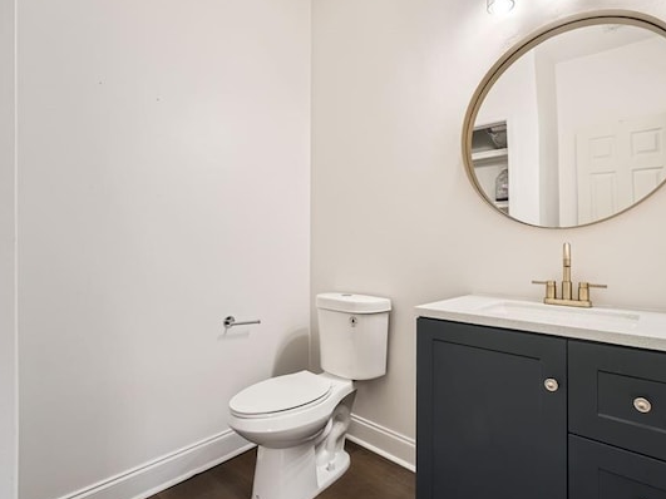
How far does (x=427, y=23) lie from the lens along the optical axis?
5.78 feet

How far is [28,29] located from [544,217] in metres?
1.99

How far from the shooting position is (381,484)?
1.67 metres

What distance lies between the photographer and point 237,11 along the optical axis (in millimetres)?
1989

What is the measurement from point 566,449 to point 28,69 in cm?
209

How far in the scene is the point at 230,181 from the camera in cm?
195

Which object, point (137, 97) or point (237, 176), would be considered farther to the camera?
point (237, 176)

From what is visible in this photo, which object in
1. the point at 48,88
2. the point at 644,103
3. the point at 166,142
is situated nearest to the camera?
the point at 644,103

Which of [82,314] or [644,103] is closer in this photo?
[644,103]

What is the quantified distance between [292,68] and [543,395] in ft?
6.92

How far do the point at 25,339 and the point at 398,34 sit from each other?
2048mm

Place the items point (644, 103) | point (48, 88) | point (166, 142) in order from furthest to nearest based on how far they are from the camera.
point (166, 142) → point (48, 88) → point (644, 103)

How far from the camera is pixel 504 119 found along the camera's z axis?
1.51m

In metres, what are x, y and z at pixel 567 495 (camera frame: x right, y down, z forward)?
(0.61, 0.64, 0.93)

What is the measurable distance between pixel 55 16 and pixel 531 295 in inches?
81.4

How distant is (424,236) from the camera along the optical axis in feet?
5.79

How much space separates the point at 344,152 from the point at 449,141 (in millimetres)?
658

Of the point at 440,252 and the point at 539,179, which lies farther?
the point at 440,252

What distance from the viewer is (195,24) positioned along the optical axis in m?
1.83

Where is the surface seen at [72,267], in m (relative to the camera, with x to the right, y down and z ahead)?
(-0.99, 0.07, 1.49)

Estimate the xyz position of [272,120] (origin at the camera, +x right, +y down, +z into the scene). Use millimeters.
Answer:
(-334, -728, 2143)

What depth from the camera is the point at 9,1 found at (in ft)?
2.07

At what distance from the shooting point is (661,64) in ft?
3.80
